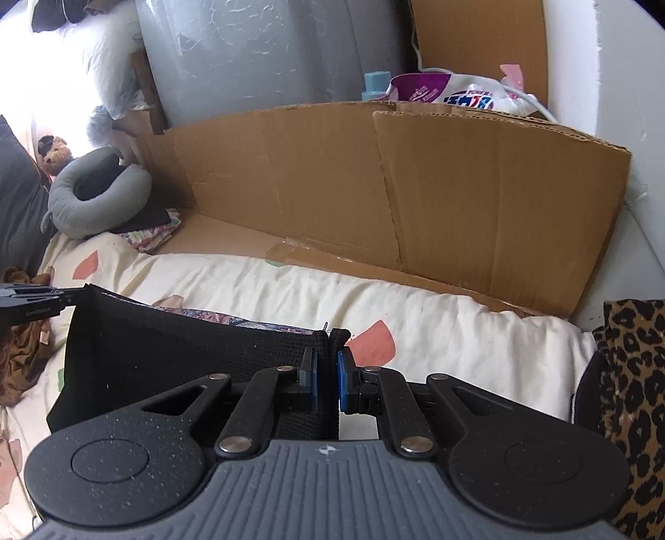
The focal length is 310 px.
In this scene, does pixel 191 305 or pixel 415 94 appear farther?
pixel 191 305

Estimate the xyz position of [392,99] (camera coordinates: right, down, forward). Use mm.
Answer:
(75, -219, 319)

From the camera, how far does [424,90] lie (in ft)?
0.96

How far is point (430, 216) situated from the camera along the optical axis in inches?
12.34

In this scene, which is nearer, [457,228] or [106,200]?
[457,228]

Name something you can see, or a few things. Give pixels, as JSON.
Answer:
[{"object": "leopard-print cloth", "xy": [632, 395]}, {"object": "patterned cloth", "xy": [233, 318]}, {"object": "black knit garment", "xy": [175, 357]}]

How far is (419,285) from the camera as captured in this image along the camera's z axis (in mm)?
384

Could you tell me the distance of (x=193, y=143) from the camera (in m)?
0.53

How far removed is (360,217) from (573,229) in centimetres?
25.2

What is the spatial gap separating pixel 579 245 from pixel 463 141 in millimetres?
145

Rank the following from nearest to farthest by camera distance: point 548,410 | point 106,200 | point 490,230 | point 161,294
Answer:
point 548,410, point 490,230, point 161,294, point 106,200

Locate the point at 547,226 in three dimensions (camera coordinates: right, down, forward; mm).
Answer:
(197, -52, 229)

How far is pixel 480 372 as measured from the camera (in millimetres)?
257

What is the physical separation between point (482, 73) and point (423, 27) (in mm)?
133

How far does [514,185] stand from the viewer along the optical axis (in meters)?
0.23

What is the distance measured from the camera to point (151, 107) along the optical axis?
0.54 meters

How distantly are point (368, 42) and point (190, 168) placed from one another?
0.44 meters

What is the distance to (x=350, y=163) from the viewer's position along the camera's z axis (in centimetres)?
33.4
